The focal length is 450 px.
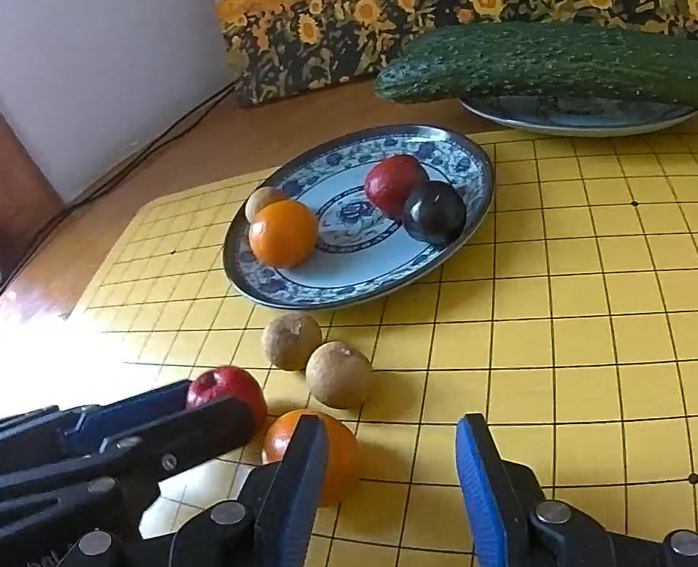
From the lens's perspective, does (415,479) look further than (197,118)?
No

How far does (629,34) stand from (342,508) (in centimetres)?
28.9

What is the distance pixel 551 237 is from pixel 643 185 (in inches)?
2.56

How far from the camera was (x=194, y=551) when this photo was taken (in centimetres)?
6.4

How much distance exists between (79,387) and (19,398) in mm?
90

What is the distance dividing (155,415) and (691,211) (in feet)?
0.83

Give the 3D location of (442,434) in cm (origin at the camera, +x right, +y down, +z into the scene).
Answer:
(3.2, 5.2, 14.8)

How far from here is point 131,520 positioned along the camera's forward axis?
88mm

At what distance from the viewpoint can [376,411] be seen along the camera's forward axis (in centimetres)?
16.4

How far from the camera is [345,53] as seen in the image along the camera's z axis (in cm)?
39.9

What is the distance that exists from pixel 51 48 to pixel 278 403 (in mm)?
547

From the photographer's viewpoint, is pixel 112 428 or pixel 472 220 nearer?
pixel 112 428

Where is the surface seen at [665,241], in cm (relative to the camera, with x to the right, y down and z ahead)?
(13.9, -2.1, 16.5)

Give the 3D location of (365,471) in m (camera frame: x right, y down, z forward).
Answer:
(0.005, 0.065, 0.148)

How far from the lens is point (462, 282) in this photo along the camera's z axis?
19.2 cm

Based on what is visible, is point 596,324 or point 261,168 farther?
point 261,168

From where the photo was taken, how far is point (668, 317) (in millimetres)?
142

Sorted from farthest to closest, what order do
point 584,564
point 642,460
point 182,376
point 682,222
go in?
point 182,376
point 682,222
point 642,460
point 584,564

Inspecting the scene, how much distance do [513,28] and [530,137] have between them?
79 millimetres

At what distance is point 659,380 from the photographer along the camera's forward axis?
0.13 metres

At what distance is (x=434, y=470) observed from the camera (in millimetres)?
140

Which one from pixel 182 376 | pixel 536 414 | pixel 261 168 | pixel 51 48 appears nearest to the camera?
pixel 536 414

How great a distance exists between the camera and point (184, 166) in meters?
0.42
